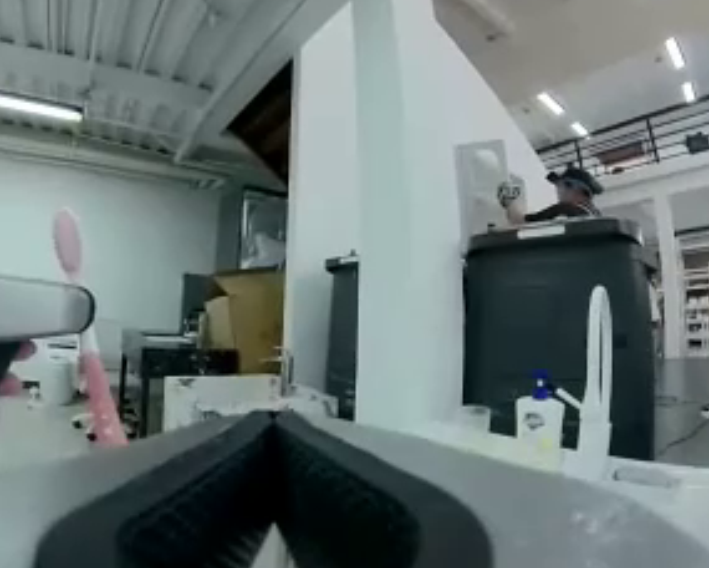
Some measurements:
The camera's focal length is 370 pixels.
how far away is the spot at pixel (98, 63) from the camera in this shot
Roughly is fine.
2.2 m

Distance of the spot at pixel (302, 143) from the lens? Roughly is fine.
2.0 m

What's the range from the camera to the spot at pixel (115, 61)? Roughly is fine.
2.2 m

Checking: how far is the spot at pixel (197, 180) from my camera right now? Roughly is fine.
4.0 m

